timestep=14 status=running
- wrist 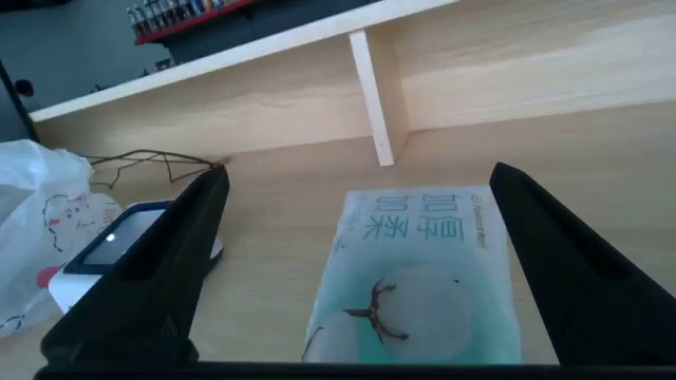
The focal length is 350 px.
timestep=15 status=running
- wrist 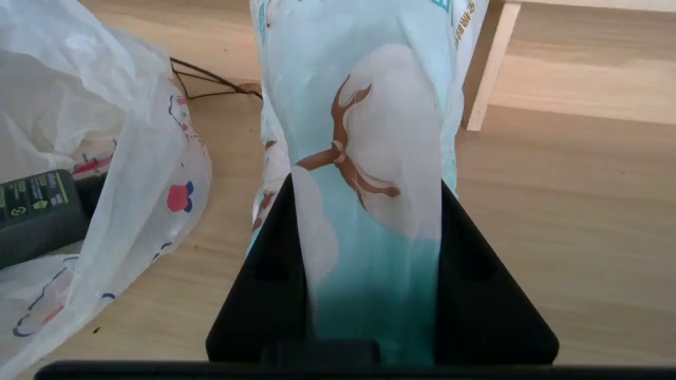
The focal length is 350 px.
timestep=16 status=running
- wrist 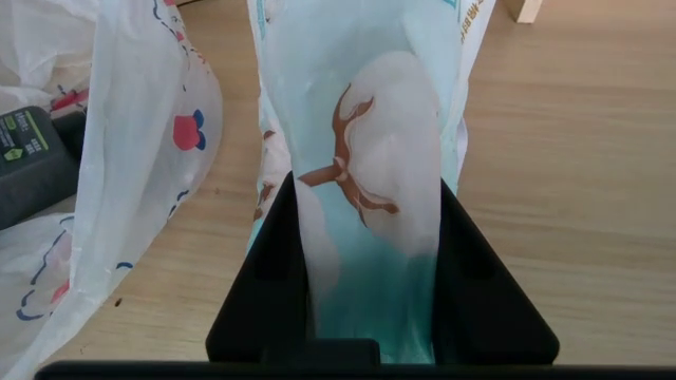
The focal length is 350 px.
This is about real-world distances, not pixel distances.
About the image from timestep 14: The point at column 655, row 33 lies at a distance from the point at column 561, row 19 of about 7.8 cm.
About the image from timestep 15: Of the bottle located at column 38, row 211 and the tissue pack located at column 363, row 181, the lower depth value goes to the tissue pack.
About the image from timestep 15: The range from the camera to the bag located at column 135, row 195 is 23.0 cm.
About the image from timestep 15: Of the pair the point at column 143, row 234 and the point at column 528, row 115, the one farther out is the point at column 528, row 115.
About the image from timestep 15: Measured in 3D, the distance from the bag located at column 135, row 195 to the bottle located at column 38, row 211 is 9.4 cm.
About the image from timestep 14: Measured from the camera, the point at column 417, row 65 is 42.1 cm away.
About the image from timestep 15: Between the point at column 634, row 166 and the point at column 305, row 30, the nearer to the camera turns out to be the point at column 305, row 30.
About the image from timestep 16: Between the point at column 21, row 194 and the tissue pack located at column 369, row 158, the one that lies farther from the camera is the point at column 21, row 194.
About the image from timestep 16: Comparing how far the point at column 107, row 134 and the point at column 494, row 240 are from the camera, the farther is the point at column 494, row 240.
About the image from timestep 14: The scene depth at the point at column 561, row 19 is 34.0 cm.
